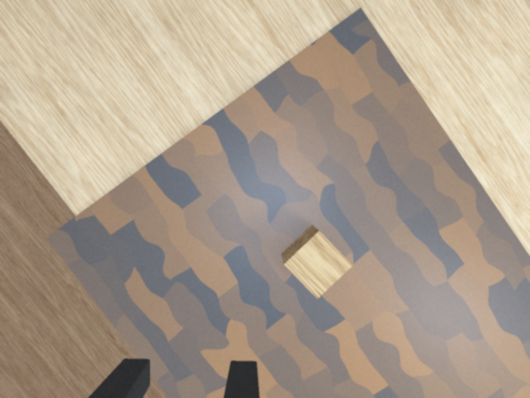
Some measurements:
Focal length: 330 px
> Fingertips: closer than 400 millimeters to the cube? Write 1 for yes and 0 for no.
1
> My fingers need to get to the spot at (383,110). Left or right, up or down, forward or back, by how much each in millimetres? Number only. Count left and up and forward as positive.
(-147, 135, 245)
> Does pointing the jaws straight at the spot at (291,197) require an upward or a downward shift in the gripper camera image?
up
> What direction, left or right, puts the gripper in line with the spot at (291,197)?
right
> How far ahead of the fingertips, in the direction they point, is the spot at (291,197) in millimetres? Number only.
244
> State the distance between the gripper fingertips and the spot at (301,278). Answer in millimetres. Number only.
209
